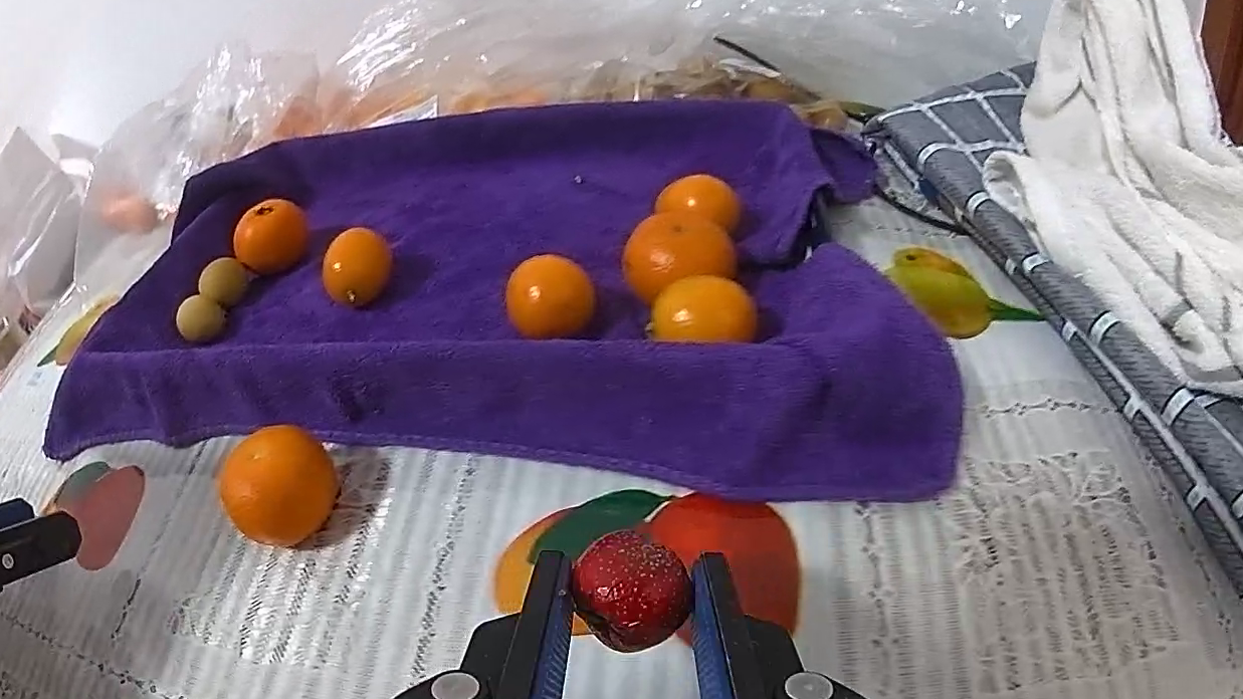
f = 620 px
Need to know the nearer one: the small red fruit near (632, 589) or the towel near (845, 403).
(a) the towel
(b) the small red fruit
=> b
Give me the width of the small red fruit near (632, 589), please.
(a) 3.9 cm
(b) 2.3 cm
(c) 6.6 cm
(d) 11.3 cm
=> b
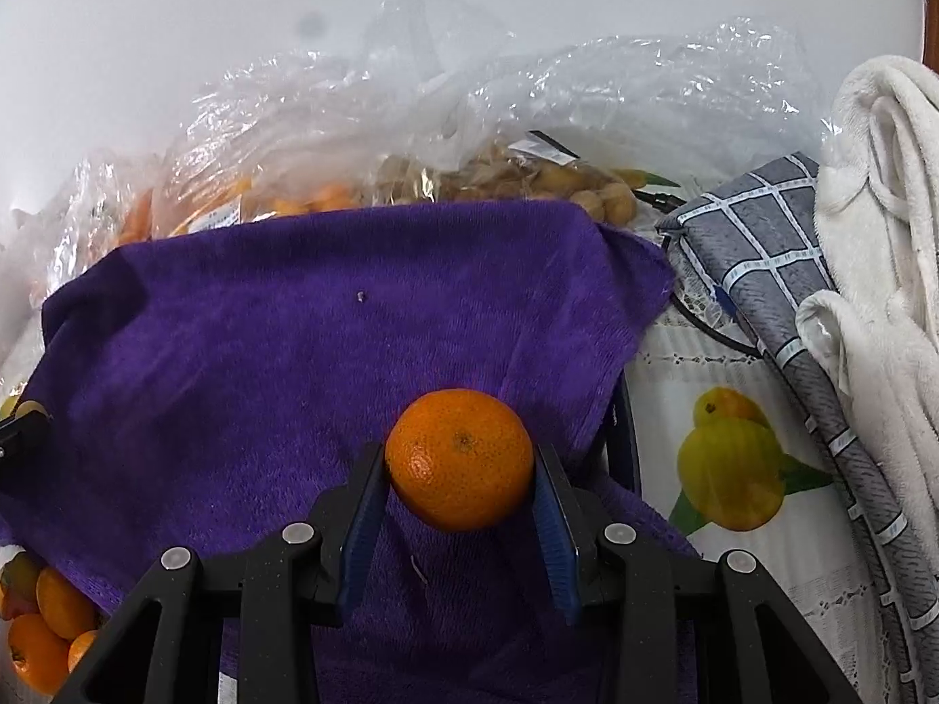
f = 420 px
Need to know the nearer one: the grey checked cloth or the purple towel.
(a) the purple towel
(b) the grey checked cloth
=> b
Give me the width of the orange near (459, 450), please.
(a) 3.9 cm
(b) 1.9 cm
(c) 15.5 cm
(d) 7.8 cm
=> a
